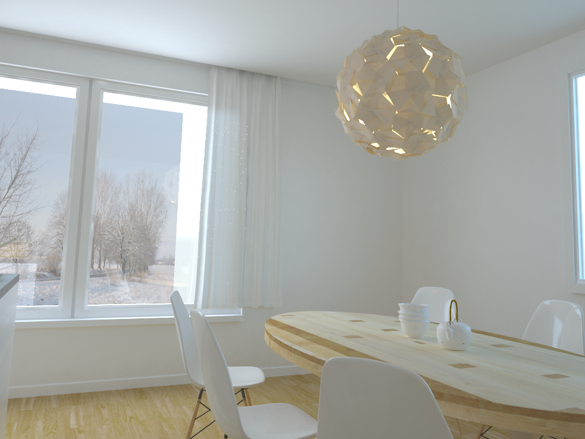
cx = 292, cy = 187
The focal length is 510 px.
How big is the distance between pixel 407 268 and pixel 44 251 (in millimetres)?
3304

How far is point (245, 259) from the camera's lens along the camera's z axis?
438cm

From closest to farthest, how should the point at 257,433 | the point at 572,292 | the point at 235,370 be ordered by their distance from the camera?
the point at 257,433 < the point at 235,370 < the point at 572,292

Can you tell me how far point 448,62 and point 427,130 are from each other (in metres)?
0.31

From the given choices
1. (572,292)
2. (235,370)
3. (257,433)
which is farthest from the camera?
(572,292)

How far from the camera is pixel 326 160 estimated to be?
4.91 metres

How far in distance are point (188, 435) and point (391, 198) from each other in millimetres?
3323

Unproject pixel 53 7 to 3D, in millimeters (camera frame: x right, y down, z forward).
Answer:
(-1614, -1217, 3413)

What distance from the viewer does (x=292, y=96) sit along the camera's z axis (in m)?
4.82

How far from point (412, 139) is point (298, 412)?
4.18 feet

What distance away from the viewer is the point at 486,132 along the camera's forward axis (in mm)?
4256

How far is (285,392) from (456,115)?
2707mm

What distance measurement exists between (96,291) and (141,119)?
1461 millimetres

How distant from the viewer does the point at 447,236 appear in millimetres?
4592

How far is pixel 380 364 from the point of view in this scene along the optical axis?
1.12 metres

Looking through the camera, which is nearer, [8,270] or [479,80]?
[8,270]

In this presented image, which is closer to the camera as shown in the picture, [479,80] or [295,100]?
[479,80]

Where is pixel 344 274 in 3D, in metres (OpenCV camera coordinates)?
(0.50, 0.83, 4.88)

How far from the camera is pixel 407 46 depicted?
2.24 meters

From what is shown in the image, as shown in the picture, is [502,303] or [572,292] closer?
[572,292]

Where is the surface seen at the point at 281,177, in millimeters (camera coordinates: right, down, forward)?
(-98, -94, 4697)

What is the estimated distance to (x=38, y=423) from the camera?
3.17 metres

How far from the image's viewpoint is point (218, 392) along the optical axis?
5.86 ft
